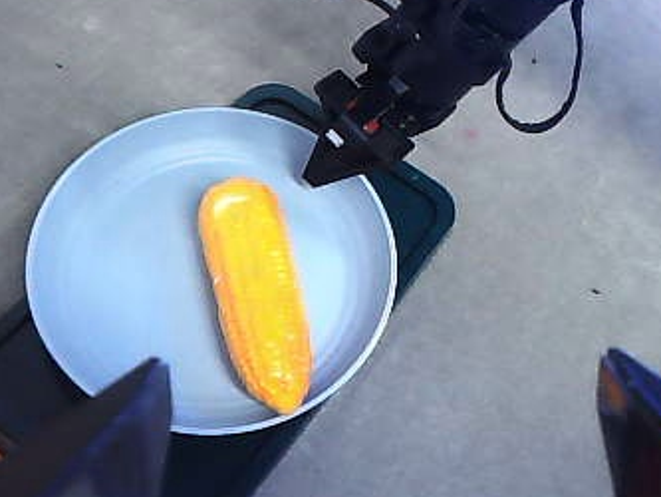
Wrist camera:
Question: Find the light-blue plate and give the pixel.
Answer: <106, 261>

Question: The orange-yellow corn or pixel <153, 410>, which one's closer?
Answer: pixel <153, 410>

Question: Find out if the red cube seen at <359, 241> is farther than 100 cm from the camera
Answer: red cube not visible

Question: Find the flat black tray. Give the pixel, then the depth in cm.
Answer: <423, 209>, 57.8 cm

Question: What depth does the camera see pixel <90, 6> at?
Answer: around 63.4 cm

